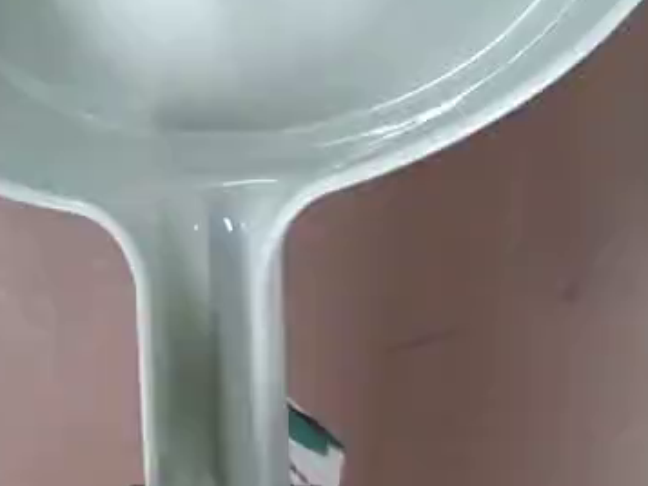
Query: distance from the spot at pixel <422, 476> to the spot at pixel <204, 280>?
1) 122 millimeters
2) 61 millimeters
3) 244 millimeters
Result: 3
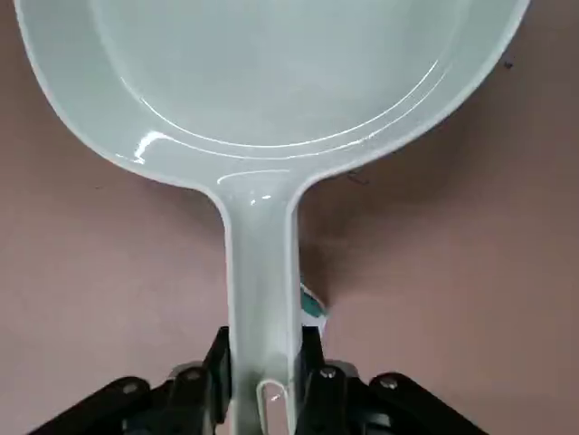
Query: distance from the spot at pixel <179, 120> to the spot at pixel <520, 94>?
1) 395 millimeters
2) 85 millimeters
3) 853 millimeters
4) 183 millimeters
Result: 4
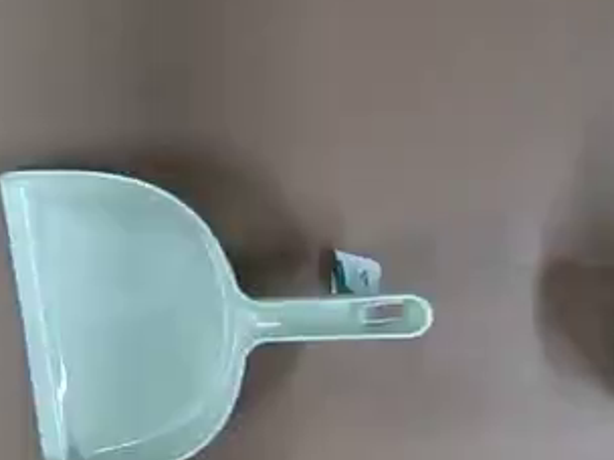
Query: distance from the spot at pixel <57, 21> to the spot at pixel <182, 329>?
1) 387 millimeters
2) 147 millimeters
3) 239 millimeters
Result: 3
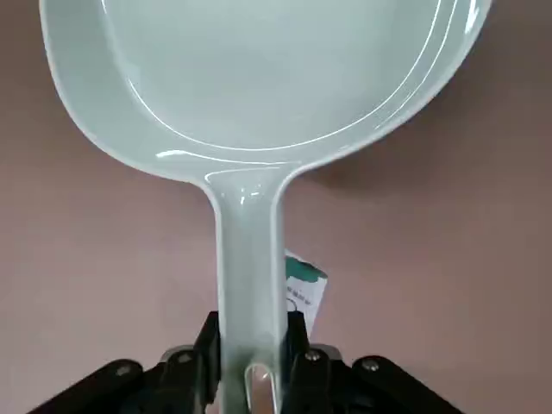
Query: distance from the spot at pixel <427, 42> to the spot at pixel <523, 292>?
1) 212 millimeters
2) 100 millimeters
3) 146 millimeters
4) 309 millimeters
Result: 1
